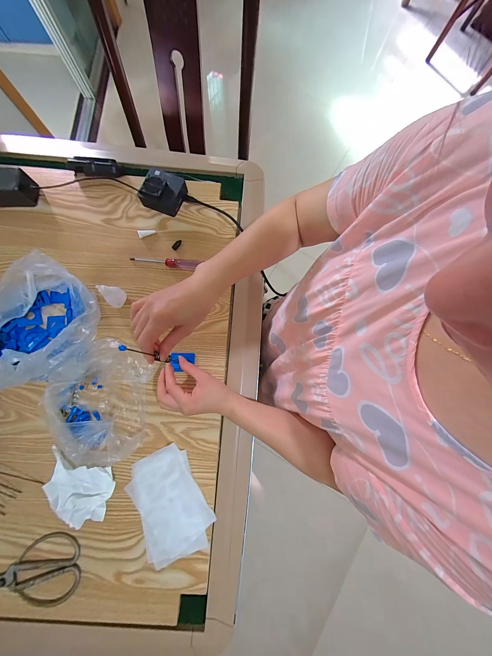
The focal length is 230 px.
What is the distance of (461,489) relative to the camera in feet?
0.57

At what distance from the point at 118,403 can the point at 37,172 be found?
1.712ft

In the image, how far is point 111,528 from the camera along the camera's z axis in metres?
0.39

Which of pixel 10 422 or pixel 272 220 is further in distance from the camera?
pixel 10 422

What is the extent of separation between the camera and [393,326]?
22.8 centimetres

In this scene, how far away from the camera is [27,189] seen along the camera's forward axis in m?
0.47

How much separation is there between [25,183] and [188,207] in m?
0.32

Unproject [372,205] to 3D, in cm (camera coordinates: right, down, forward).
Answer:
(13.3, -12.9, 24.7)

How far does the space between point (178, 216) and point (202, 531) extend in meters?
0.59

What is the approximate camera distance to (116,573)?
37.8cm

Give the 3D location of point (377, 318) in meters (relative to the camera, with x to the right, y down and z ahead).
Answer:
(0.137, -0.010, 0.245)

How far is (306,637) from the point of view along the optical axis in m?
1.07

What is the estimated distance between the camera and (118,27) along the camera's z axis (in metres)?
1.61

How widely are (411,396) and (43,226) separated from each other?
68.9 cm

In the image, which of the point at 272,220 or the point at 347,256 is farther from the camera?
the point at 272,220

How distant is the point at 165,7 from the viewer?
1.687 ft

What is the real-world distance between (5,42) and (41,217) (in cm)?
203.6

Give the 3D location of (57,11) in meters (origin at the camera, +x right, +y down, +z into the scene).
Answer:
(-0.954, -1.597, 1.183)

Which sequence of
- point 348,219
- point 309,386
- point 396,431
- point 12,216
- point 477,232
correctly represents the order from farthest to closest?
point 12,216, point 309,386, point 348,219, point 396,431, point 477,232

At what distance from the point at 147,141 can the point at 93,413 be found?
6.068 ft

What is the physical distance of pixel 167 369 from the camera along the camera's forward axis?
14.70 inches

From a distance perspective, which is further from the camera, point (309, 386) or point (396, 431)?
point (309, 386)

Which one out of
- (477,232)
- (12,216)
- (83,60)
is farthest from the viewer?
(83,60)
